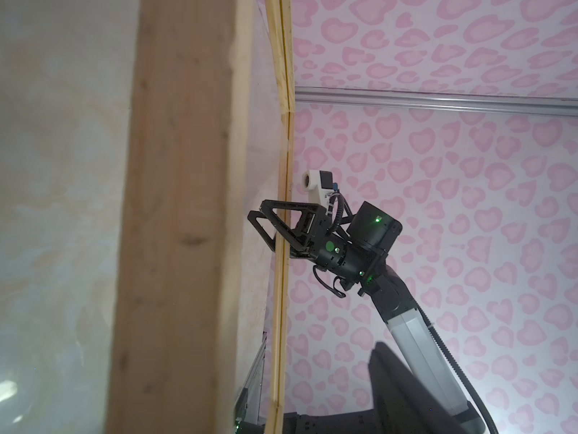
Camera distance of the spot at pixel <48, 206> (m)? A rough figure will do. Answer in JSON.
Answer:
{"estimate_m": 0.12}
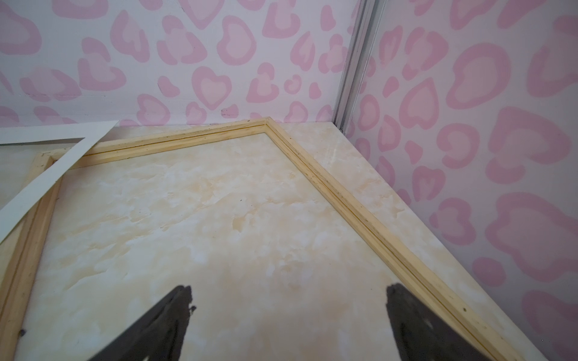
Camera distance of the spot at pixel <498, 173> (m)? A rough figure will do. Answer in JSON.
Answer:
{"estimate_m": 0.24}
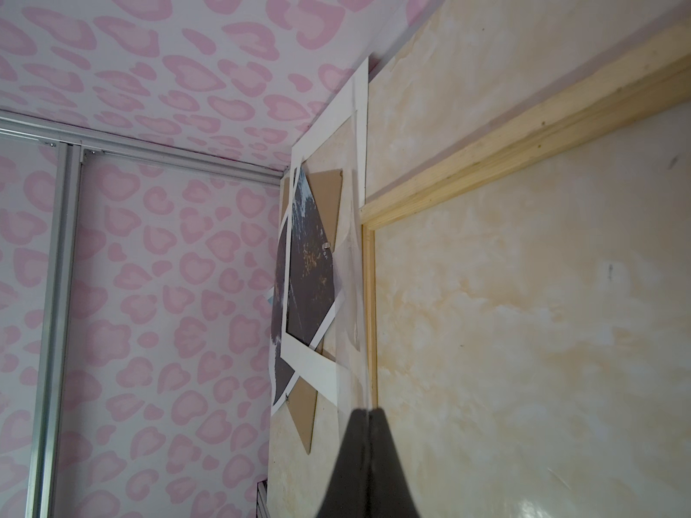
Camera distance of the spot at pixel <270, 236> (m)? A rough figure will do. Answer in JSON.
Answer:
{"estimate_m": 0.78}
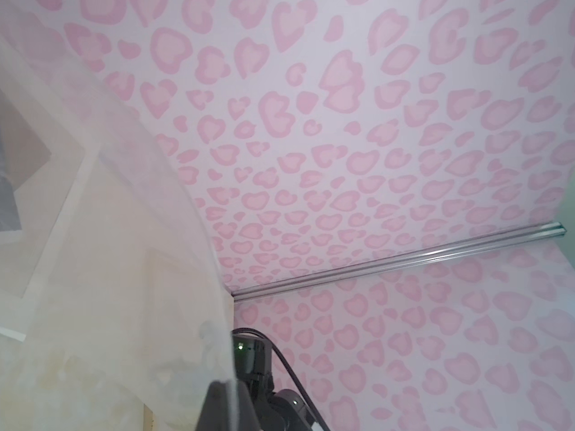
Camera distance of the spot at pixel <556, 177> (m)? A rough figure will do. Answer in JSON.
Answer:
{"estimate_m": 0.87}
